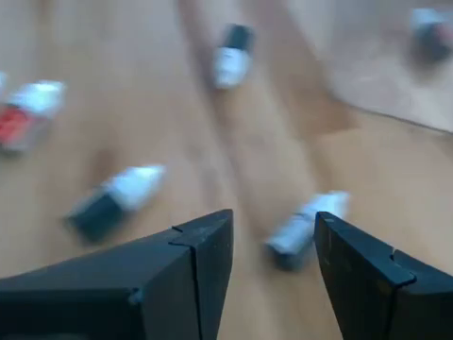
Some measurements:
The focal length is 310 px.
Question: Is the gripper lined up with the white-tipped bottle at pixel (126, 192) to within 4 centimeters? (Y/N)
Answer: N

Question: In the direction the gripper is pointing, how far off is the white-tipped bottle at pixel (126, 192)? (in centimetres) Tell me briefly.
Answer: The white-tipped bottle at pixel (126, 192): 3.7 centimeters.

